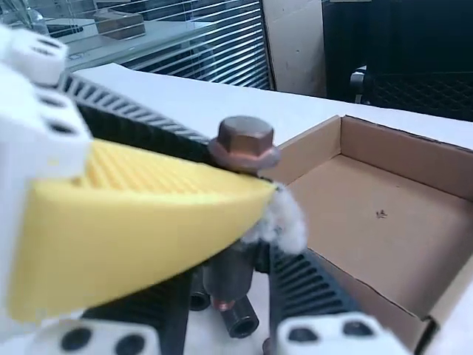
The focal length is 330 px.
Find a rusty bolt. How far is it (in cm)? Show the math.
Position in the image: (242, 148)
Edges: (210, 153), (272, 136)
Apparent size = √((272 − 210)² + (153 − 136)²) = 64 px
True size ≈ 1.7 cm
Distance from the camera = focal length × true size / apparent size = 330 × 1.7 / 64 = 8.8 cm
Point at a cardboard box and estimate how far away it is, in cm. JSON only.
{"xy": [383, 194], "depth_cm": 27.8}
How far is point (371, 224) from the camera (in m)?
0.25
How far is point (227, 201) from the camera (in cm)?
7.2
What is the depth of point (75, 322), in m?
0.07
